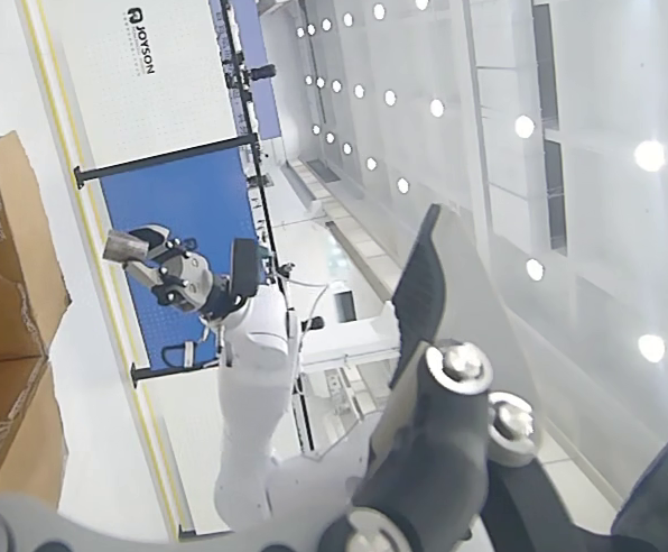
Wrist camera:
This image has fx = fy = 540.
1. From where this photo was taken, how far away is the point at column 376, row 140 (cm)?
I'd estimate 776.0 cm.
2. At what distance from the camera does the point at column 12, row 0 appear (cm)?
About 234.3 cm from the camera.
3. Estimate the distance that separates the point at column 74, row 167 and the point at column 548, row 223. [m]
Close to 4.611 m.
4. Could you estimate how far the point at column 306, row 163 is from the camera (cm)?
The camera is 792.6 cm from the point at column 306, row 163.
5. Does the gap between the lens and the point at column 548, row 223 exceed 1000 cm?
No
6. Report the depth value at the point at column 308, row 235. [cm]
It's roughly 730.1 cm from the lens.
